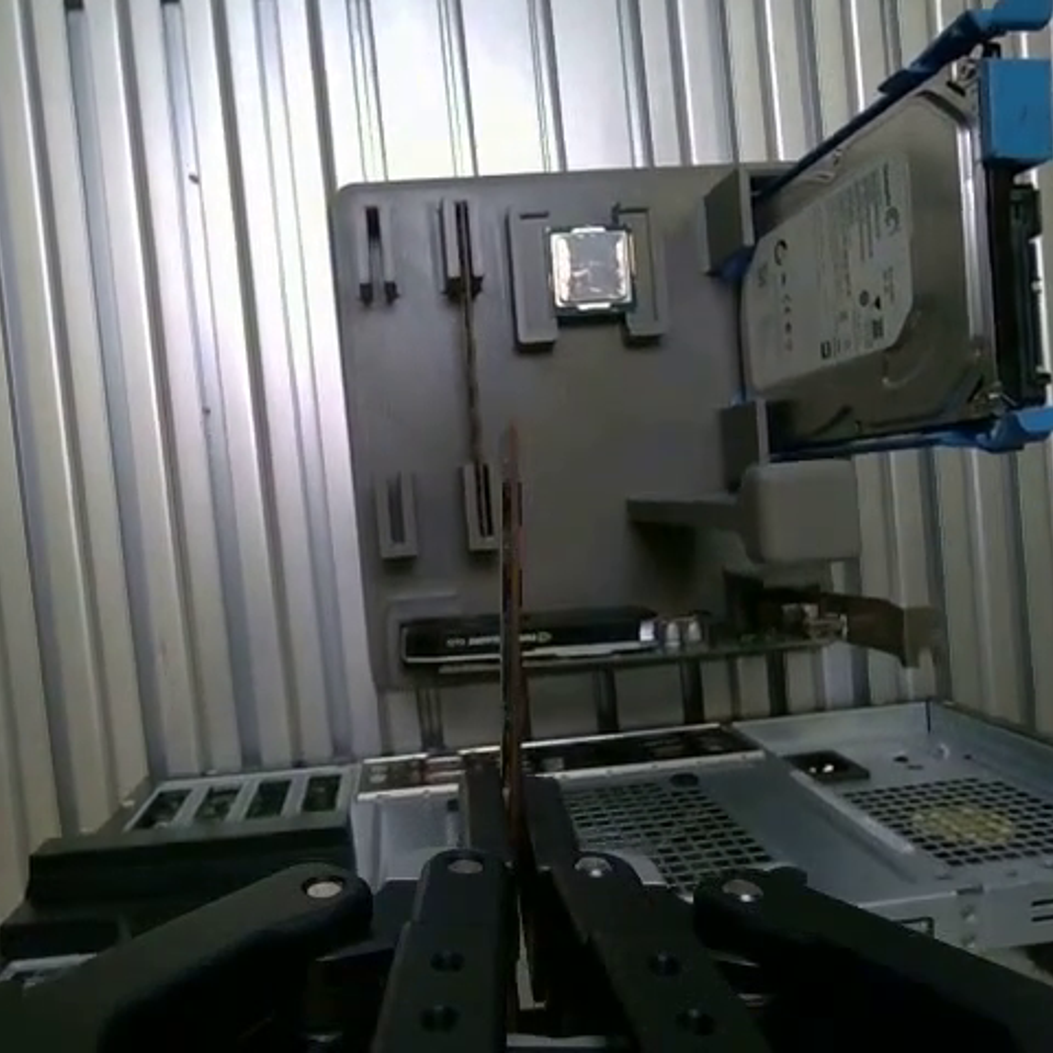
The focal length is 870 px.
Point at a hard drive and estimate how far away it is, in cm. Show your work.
Location: (889, 295)
Opposite edges: (866, 127), (913, 430)
Span in pixels = sqrt((913 - 866)^2 + (430 - 127)^2) = 307 px
Physical span: about 9.8 cm
Distance from the camera = focal length * physical span / span in pixels = 870 * 9.8 / 307 = 27.8 cm
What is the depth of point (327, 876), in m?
0.11
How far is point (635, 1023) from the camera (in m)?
0.08
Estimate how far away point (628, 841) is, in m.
0.27
